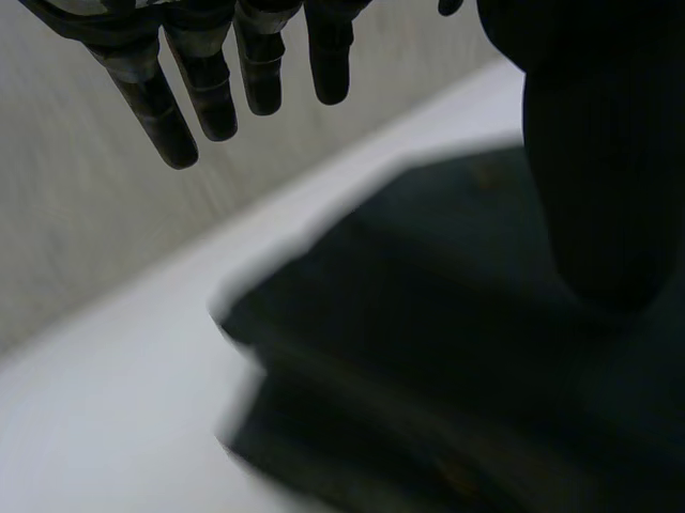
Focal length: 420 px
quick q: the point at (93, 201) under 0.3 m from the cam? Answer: no
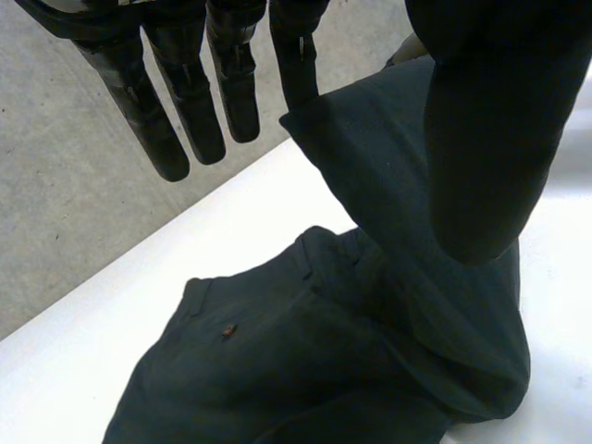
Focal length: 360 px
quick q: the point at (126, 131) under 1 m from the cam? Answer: yes
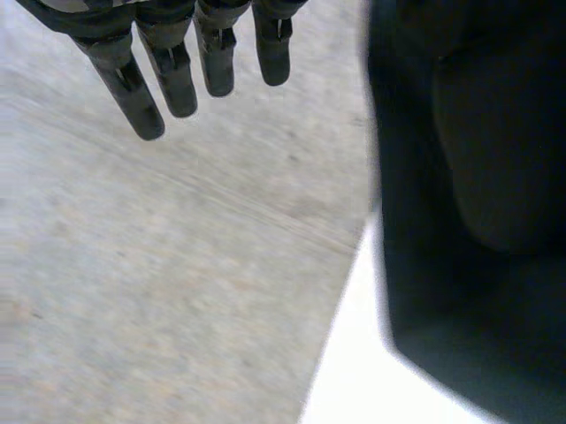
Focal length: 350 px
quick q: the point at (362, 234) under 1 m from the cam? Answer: yes
